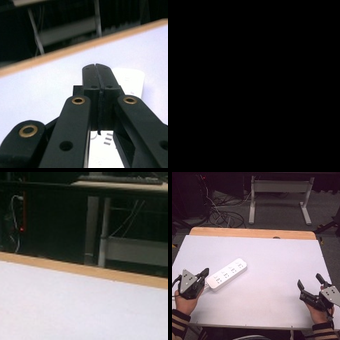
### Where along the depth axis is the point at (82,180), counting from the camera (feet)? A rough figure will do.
5 ft

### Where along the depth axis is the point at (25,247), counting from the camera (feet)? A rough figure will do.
8 ft

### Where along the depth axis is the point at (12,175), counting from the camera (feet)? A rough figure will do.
7 ft

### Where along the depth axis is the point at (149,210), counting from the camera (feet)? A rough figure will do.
7 ft

